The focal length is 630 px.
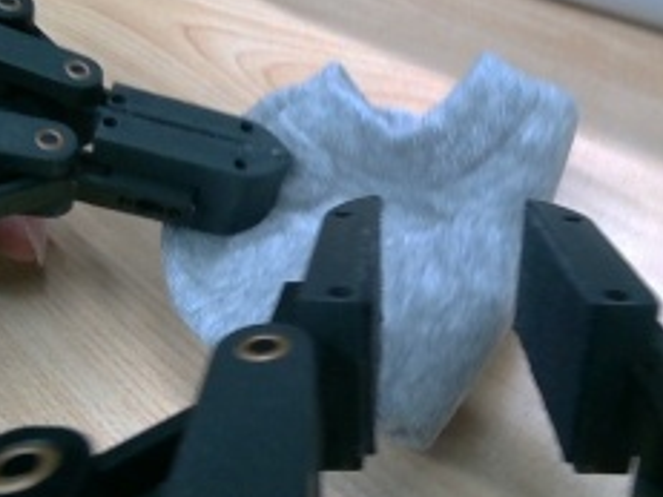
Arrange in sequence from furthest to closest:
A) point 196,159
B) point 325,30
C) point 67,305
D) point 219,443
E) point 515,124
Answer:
point 325,30, point 67,305, point 196,159, point 515,124, point 219,443

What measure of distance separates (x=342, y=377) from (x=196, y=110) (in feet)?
0.278

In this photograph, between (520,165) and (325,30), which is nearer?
(520,165)

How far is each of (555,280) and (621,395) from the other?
0.016 m

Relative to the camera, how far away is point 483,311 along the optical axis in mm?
105

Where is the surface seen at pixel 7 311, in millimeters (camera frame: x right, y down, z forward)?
(-85, 16, 175)

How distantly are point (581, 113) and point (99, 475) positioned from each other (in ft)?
0.478

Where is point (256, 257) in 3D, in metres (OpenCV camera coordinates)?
(-0.015, 0.002, 0.130)

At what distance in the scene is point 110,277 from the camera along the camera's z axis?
0.567 feet

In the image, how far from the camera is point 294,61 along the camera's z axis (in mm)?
205

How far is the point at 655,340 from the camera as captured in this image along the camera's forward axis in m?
0.067

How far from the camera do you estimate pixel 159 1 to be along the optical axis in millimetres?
246

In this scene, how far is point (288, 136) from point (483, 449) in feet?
0.252

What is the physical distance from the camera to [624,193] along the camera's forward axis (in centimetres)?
14.5

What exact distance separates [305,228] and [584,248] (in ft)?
0.216

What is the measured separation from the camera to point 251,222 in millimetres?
136

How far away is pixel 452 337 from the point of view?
0.335 feet

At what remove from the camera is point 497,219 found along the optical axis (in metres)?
0.111

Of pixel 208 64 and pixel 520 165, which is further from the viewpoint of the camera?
pixel 208 64

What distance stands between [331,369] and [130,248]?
4.57 inches

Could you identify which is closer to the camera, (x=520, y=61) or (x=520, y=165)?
(x=520, y=165)

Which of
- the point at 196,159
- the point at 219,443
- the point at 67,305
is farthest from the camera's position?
the point at 67,305

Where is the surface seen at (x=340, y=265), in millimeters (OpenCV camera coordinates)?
(1, 2, 80)
